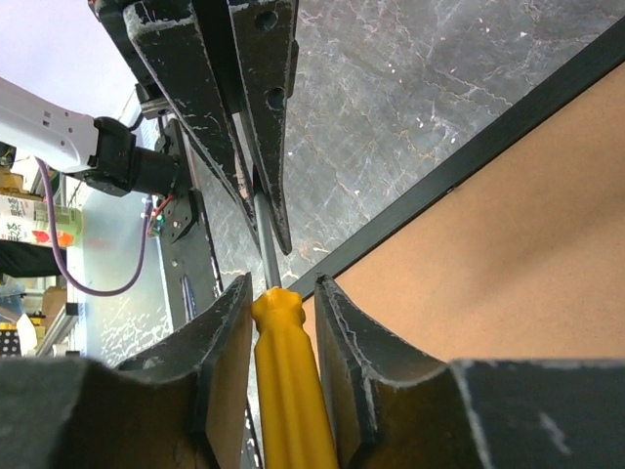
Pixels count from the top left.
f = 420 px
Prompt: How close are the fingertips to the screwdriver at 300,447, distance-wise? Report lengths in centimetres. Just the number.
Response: 6.1

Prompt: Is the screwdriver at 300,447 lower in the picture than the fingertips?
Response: yes

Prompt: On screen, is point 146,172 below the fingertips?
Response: no

